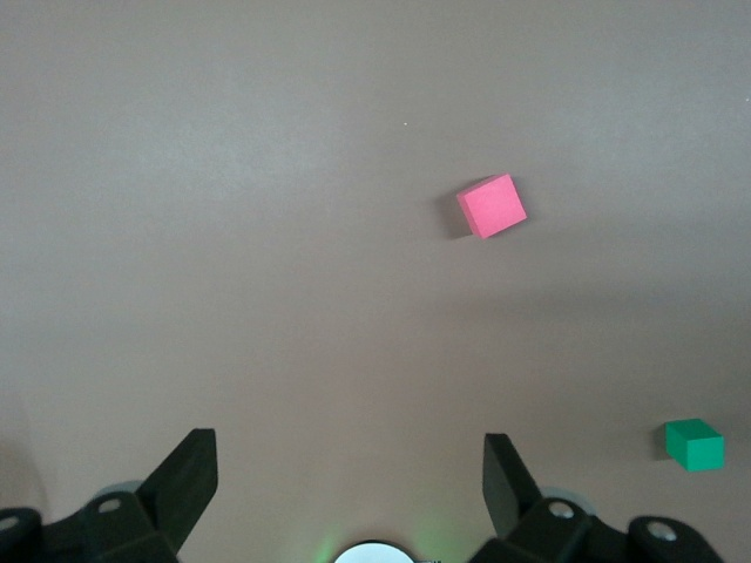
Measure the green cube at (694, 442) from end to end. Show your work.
Physical span ≈ 7.3 cm
Edges: (694, 419), (694, 470)
Apparent span = 470 - 419 = 51 px
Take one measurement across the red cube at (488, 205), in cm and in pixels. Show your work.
Physical span ≈ 6.7 cm
Edges: (478, 182), (500, 232)
Apparent span = sqrt((500 - 478)^2 + (232 - 182)^2) = 55 px
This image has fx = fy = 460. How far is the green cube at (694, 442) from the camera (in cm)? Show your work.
Distance = focal length * physical span / apparent span = 460 * 7.3 / 51 = 65.8 cm
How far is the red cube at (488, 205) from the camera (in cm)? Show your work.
Distance = focal length * physical span / apparent span = 460 * 6.7 / 55 = 56.0 cm
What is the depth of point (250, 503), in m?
0.715
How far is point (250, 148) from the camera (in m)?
0.598
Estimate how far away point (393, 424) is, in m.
0.679
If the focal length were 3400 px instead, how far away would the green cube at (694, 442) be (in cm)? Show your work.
Distance = focal length * physical span / apparent span = 3400 * 7.3 / 51 = 486.7 cm
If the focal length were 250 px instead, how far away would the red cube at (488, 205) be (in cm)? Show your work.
Distance = focal length * physical span / apparent span = 250 * 6.7 / 55 = 30.5 cm
